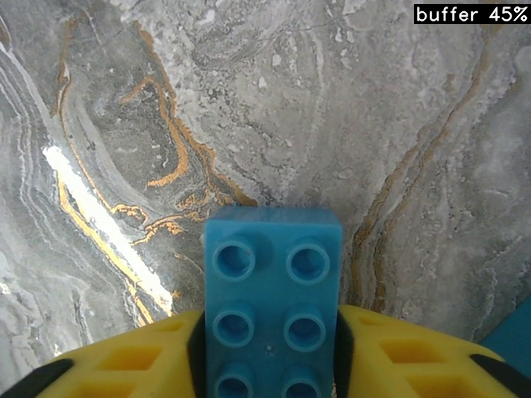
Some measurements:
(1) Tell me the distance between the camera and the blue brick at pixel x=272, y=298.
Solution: 3.0 inches
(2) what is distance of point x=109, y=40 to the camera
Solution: 3.5 inches
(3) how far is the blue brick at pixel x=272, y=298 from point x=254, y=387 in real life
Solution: 0.9 inches
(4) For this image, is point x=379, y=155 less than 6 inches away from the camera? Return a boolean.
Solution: True
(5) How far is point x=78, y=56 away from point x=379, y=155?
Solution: 3.4 inches
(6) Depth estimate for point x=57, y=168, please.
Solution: 3.7 inches
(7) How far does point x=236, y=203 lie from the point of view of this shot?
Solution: 3.6 inches
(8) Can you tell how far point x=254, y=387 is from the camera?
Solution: 3.1 inches
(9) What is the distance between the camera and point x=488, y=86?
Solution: 3.3 inches
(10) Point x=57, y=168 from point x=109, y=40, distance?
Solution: 1.6 inches
